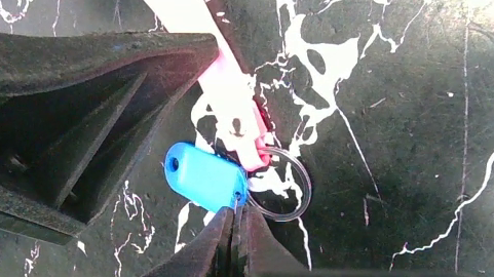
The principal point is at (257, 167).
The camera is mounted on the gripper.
Tell me the x, y and z of the blue key as seen from the camera, in centimeters, with x right, y down, z forward. [-1.9, 0.5, 16.2]
